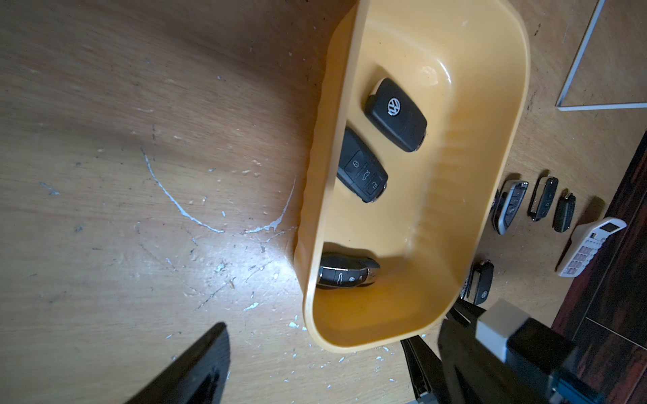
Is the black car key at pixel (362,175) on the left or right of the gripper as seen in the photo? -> Relative to my fingers, the black car key at pixel (362,175) is on my right.
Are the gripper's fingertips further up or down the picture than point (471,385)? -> The gripper's fingertips are further up in the picture.
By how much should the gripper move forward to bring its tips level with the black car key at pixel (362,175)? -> The approach depth from the fingertips to the black car key at pixel (362,175) is about 12.2 centimeters.
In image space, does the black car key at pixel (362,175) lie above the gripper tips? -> Yes.
